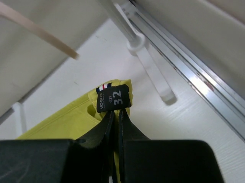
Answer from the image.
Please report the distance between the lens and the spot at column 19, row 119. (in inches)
22 in
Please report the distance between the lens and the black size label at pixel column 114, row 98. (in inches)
5 in
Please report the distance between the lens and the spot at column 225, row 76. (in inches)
12 in
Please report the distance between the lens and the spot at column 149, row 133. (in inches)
14 in
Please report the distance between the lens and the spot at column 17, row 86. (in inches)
24 in
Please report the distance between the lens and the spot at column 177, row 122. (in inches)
13 in
